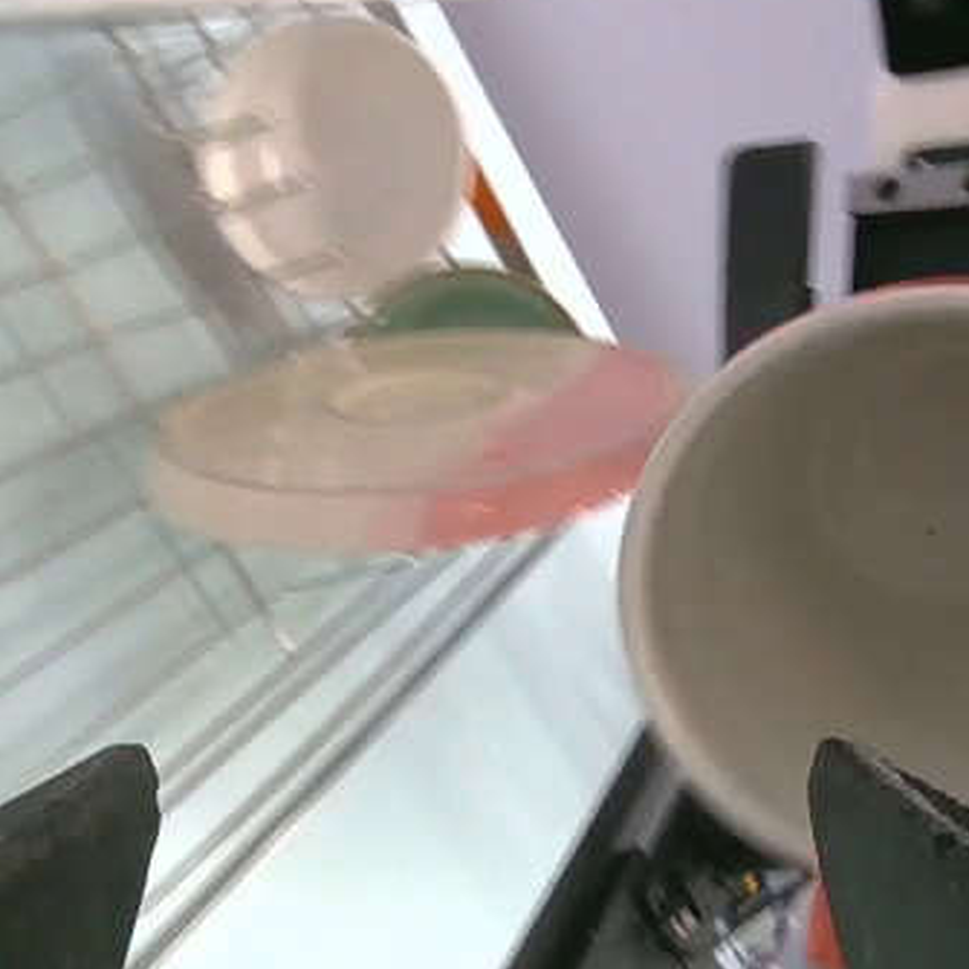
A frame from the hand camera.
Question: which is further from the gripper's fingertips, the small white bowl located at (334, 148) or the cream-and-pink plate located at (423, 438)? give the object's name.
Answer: The small white bowl.

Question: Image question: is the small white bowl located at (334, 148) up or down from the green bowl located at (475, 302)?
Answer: Up.

